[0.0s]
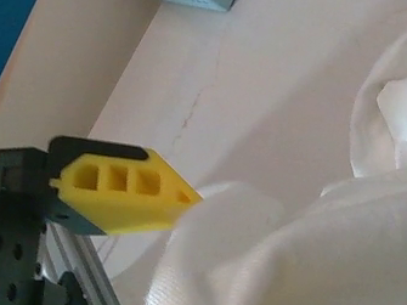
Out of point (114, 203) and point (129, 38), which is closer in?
Point (114, 203), it seems.
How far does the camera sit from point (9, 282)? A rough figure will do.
Maybe 181 mm.
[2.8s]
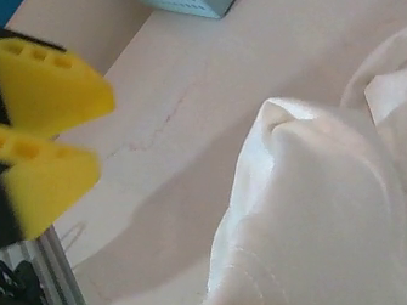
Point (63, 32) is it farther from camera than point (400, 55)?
yes
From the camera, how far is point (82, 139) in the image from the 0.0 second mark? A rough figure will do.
Approximately 191 mm.
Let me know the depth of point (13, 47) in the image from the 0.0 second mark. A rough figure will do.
658 mm.
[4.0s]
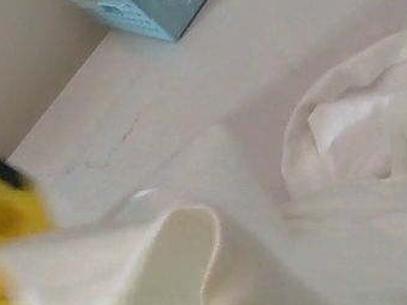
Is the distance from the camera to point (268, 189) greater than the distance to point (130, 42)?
no
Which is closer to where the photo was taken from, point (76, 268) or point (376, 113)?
Point (76, 268).
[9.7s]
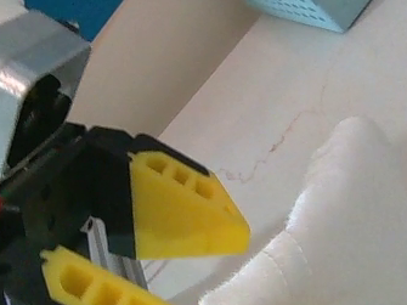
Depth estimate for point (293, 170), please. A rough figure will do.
417 mm from the camera.
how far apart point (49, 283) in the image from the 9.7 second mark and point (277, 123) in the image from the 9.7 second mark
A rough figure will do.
About 347 mm, straight-line.
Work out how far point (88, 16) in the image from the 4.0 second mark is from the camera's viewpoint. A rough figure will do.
Looks like 733 mm.
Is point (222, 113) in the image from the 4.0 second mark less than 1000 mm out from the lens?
yes
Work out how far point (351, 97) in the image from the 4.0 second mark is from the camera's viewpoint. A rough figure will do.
Close to 372 mm.
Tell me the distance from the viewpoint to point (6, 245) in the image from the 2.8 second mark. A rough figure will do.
188 mm.
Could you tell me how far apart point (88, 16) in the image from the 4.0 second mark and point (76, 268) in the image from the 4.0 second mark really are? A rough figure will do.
My estimate is 680 mm.
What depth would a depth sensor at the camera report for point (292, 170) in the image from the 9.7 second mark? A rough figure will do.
418 mm.
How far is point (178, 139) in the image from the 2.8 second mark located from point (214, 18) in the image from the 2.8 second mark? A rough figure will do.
Approximately 157 mm.
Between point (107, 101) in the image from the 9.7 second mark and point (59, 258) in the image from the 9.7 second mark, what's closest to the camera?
The nearer one is point (59, 258) in the image from the 9.7 second mark.
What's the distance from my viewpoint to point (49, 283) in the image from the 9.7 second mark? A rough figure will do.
The depth is 149 mm.
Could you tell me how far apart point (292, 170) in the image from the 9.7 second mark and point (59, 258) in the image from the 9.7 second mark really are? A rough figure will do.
About 290 mm, straight-line.
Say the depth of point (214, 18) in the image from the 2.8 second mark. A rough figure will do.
That's 557 mm.
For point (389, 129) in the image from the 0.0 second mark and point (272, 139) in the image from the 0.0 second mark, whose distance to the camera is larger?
Point (272, 139) in the image from the 0.0 second mark lies farther out.
